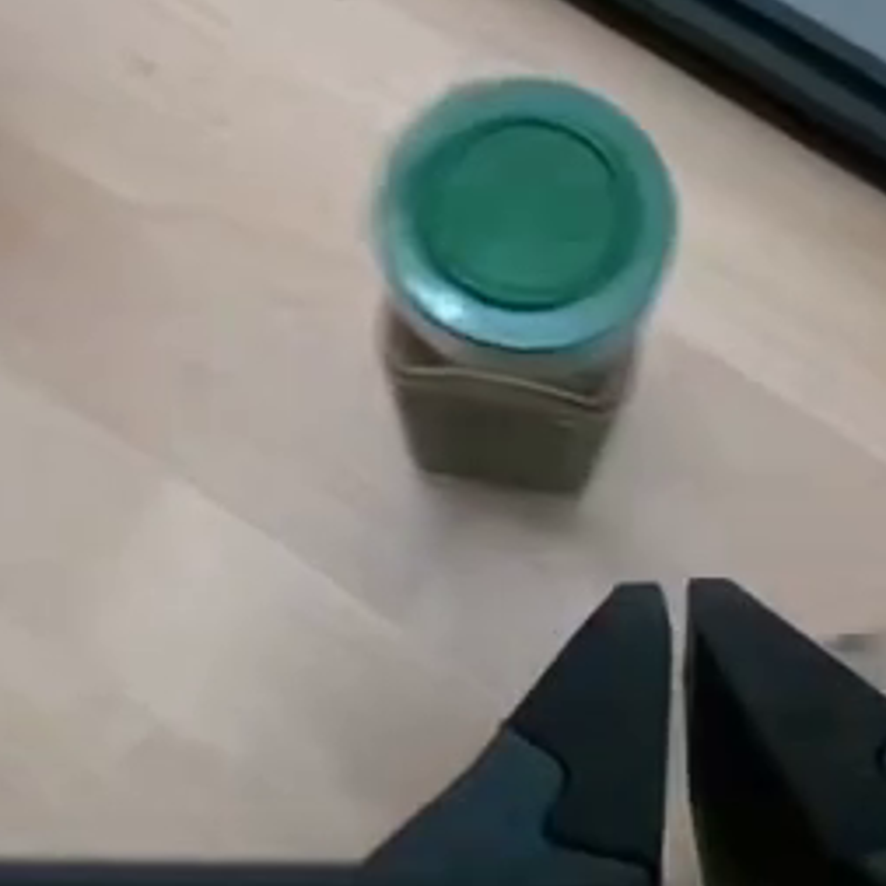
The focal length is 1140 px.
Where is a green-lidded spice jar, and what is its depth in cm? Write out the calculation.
Pixel: (530, 190)
Edges: (378, 256), (651, 304)
Apparent size = √((651 − 378)² + (304 − 256)²) = 277 px
True size ≈ 4.0 cm
Depth = focal length × true size ÷ apparent size = 1140 × 4.0 ÷ 277 = 16.5 cm
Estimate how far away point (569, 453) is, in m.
0.223
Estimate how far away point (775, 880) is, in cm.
7.3
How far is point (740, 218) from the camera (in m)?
0.283
